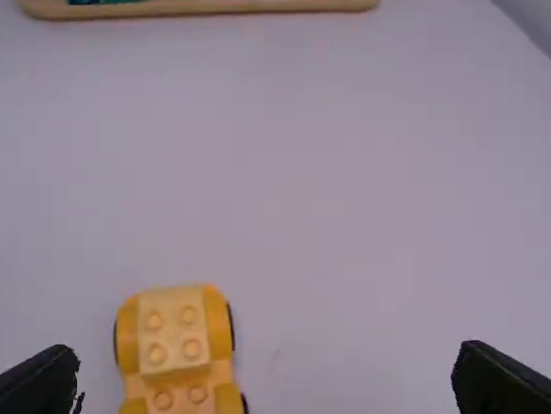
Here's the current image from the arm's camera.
Input: For pixel <112, 245> and pixel <133, 38>, whose distance to the camera is larger?
(a) pixel <112, 245>
(b) pixel <133, 38>
Output: (b)
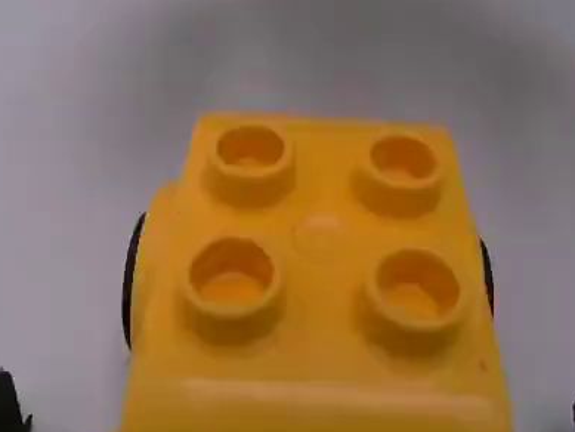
Input: For pixel <43, 160> and pixel <19, 419>, whose distance to the camera is larger?
(a) pixel <19, 419>
(b) pixel <43, 160>
Output: (b)
